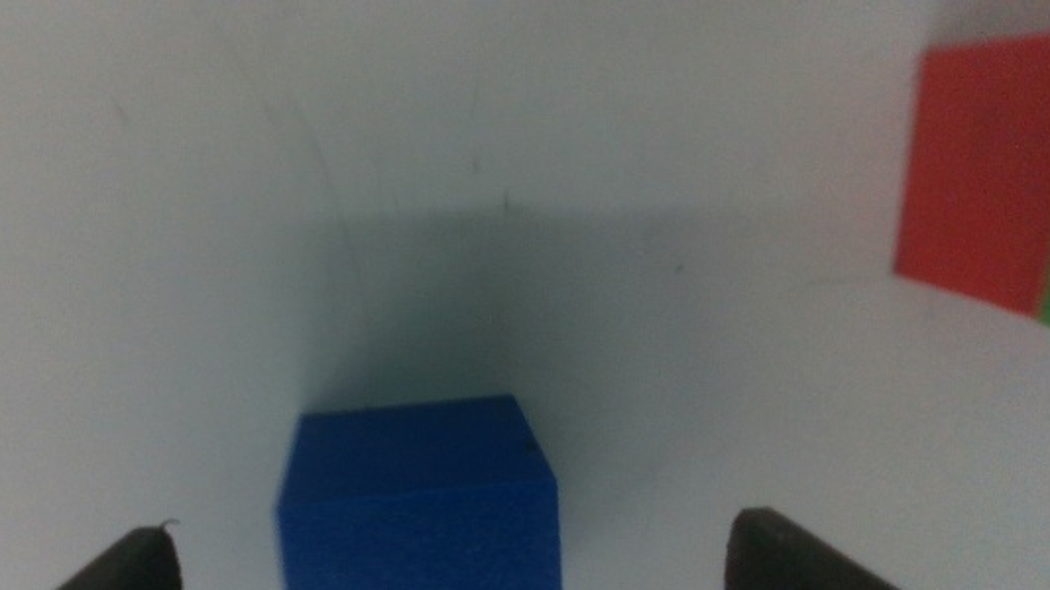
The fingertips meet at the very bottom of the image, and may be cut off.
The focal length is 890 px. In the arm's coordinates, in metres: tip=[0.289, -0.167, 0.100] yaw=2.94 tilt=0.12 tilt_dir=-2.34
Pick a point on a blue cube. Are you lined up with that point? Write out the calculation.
Blue cube: at (419, 490)
Where the gripper would land: (446, 483)
Gap right in the image ≈ -0.004 m
Gap up in the image ≈ -0.001 m
Image right, in the arm's axes = (cos(yaw), sin(yaw)) = (cos(2.94), sin(2.94)) = (-0.980, 0.200)
Image up, in the arm's axes = (-sin(yaw), cos(yaw)) = (-0.200, -0.980)
Move = gap right × image right + gap up × image up = -0.004 × (-0.980, 0.200) + (-0.001) × (-0.200, -0.980) = (0.004, 0.000) m
Target = tip + move = (0.289, -0.167) + (0.004, 0.000) = (0.293, -0.167) m
Length of the move = √(0.004² + 0.000²) = 0.004 m
Lined up (within 0.02 m)? 0.004 < 0.02, so yes
